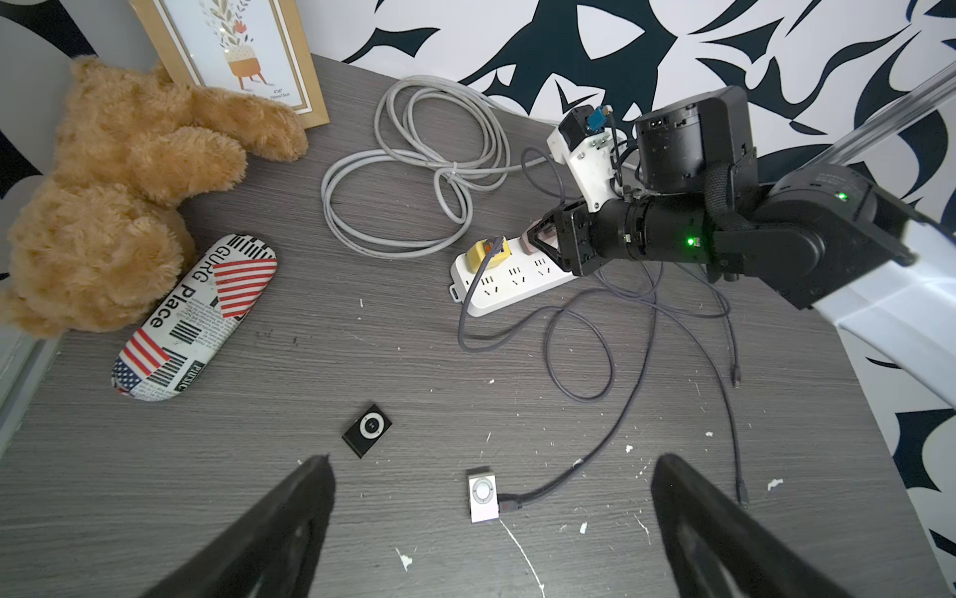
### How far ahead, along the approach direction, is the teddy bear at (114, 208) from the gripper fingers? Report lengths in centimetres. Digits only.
20.8

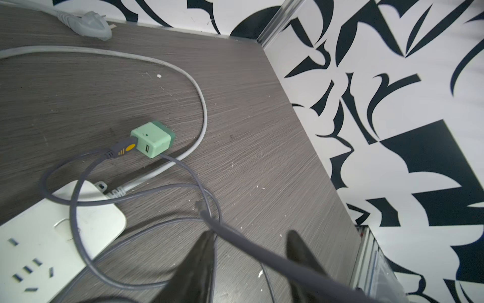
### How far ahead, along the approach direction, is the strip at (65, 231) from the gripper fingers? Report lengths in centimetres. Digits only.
5.0

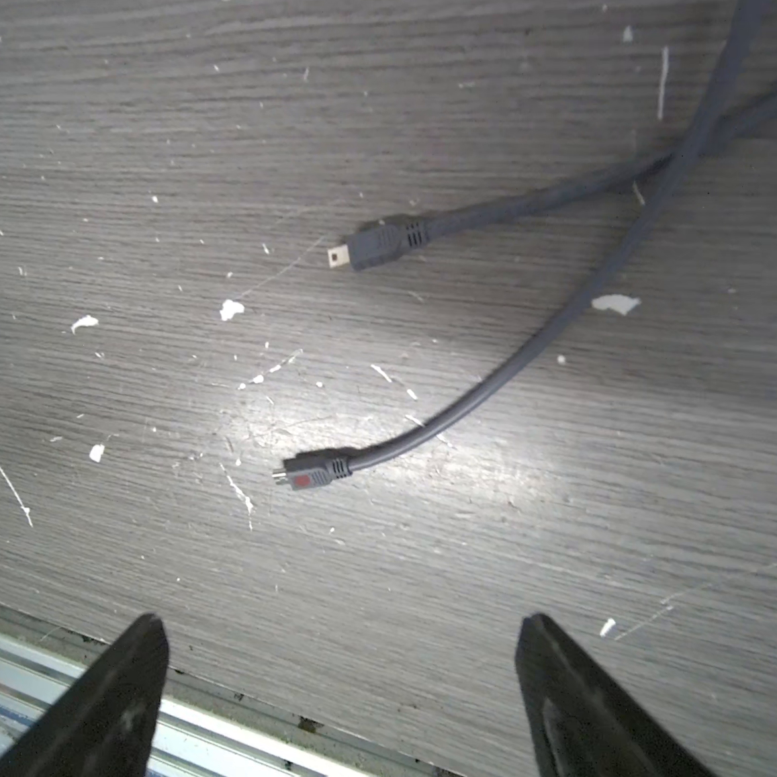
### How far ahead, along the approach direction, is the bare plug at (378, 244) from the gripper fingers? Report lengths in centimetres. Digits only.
9.2

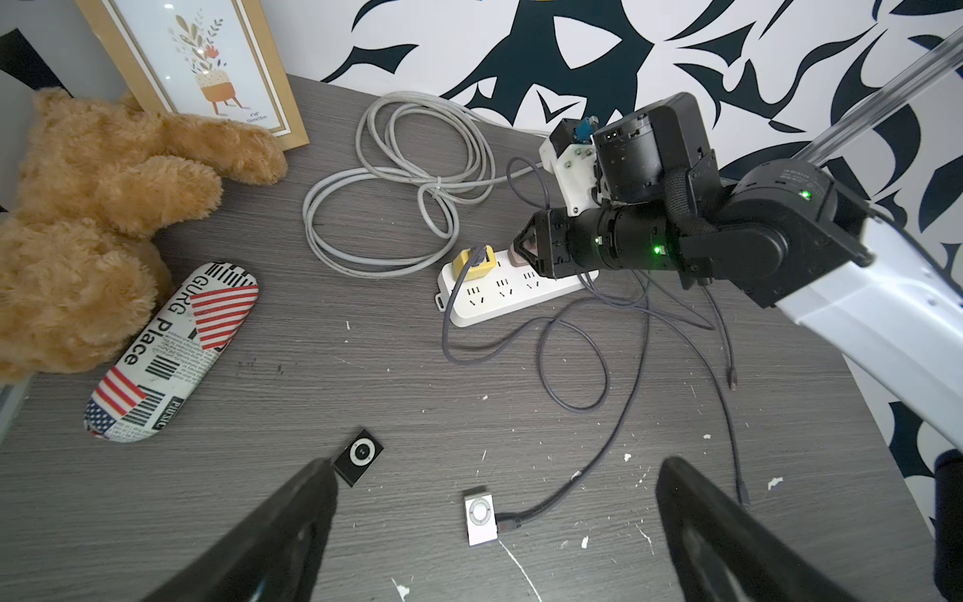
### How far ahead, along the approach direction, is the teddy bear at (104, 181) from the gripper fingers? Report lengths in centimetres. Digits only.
22.4

